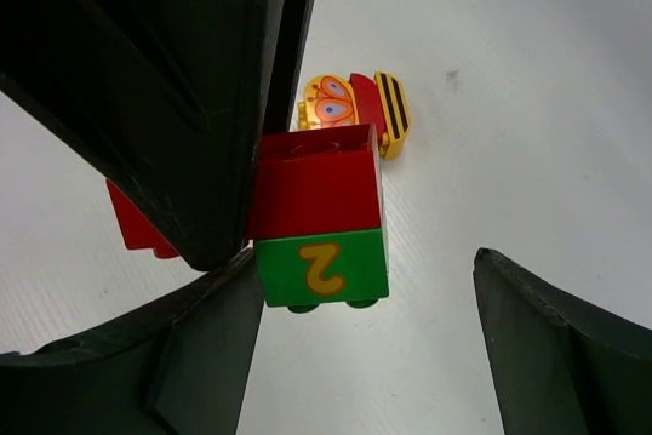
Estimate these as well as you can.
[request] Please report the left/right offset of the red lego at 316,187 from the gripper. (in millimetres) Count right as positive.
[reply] -11
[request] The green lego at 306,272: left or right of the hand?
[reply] left
